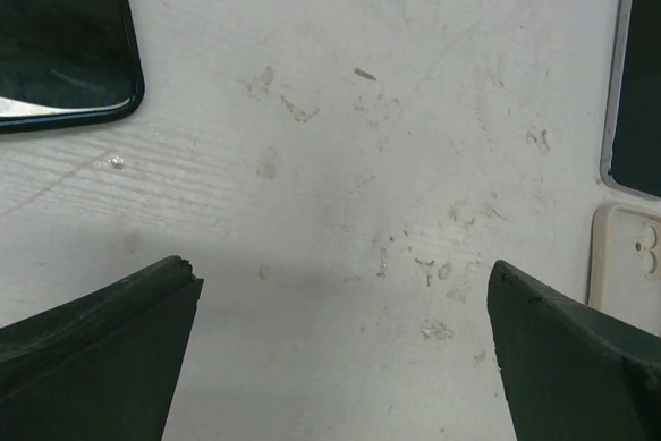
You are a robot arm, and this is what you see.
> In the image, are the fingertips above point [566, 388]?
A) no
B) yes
B
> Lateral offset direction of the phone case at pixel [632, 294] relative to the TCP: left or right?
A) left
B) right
B
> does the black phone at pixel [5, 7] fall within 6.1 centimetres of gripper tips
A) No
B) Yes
A
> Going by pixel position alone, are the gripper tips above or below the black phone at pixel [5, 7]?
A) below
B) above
A
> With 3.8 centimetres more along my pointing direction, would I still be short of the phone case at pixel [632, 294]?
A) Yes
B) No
A
